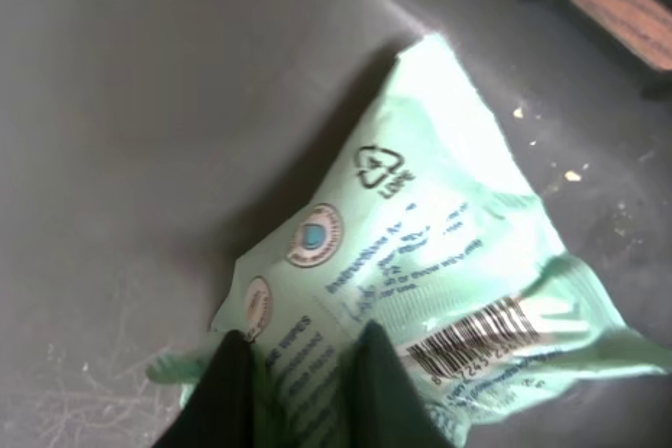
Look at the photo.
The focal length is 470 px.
Prompt: If the pale green packet seen at (420, 250) marks the destination, how far should the barcode seen at (455, 353) travel left/right, up/down and forward/back as the camera sees it?
[A] left by 0.3 inches / down by 0.9 inches / back by 0.1 inches
[B] left by 0.3 inches / up by 0.9 inches / back by 0.1 inches
Response: B

Prompt: Would the barcode be too wide to fit between fingers spread 1 inch apart?
[A] Yes
[B] No
Response: B

